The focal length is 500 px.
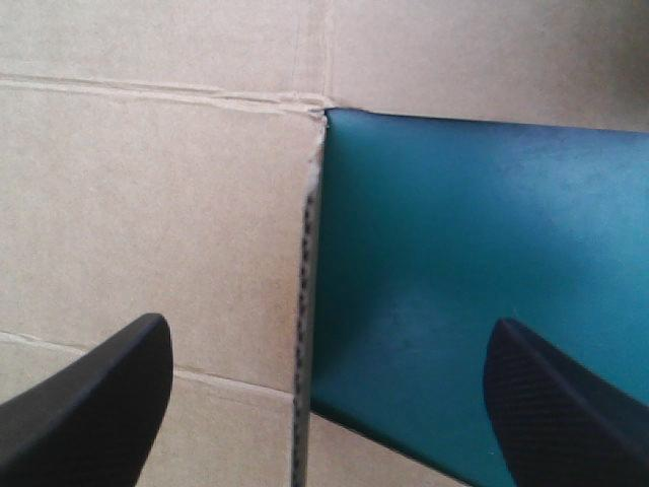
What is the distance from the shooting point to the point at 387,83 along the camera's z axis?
0.152 metres

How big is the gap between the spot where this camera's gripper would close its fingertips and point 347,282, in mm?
47

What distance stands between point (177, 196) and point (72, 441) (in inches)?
4.27

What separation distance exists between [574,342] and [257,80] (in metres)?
0.128

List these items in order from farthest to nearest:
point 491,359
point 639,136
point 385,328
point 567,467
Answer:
1. point 385,328
2. point 639,136
3. point 491,359
4. point 567,467

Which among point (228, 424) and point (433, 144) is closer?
point (433, 144)

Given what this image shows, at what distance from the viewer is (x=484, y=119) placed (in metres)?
0.148

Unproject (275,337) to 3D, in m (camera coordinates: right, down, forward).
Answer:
(-0.017, 0.042, 0.178)

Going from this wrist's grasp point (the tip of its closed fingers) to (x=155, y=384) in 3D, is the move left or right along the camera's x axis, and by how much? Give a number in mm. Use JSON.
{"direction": "left", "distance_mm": 38}

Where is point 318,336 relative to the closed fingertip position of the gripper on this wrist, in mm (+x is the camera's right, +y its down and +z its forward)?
(-3, 8, 52)

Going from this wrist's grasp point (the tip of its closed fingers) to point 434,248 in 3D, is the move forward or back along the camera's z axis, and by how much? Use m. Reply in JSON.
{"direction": "forward", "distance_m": 0.036}

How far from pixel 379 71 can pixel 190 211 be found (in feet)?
0.264

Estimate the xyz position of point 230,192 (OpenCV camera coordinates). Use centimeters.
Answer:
(-3.2, -0.9, 17.2)

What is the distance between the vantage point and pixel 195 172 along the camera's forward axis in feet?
0.569

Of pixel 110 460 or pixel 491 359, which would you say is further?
pixel 491 359

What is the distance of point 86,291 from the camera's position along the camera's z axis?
0.633ft

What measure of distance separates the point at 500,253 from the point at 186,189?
10.7cm

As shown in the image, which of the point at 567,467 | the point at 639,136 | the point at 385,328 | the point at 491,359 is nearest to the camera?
the point at 567,467

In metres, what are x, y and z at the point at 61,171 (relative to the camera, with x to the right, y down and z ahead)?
(-0.096, -0.018, 0.186)

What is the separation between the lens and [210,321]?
0.183 meters

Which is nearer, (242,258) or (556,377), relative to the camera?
(556,377)

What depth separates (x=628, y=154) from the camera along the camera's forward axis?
0.461 ft

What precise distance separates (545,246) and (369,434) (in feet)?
0.288

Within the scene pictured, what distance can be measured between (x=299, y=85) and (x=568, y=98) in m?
0.078

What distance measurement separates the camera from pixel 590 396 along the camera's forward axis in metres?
0.085

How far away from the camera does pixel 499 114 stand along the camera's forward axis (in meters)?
0.146

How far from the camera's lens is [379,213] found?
0.527 ft
